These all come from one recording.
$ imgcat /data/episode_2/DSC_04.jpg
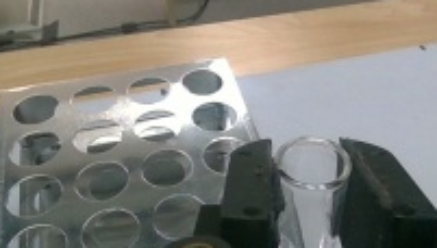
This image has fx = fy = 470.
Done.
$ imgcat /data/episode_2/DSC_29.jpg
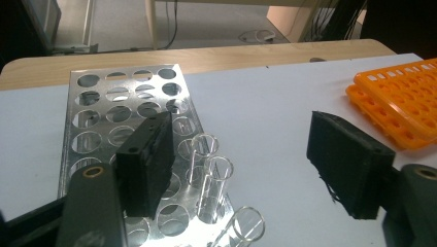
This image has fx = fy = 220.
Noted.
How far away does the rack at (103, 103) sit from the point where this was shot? Roughly 18.6 centimeters.
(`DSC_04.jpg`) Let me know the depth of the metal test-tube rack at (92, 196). Somewhere near 17.0 centimeters.
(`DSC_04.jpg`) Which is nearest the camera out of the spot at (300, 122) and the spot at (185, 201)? Should be the spot at (185, 201).
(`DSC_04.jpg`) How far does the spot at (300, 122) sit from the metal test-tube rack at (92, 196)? 16.5 centimeters
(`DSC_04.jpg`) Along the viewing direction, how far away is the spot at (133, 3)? About 177.3 centimeters from the camera.
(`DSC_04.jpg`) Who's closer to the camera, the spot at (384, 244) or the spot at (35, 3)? The spot at (384, 244) is closer to the camera.
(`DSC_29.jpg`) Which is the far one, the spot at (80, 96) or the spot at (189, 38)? My answer is the spot at (189, 38).
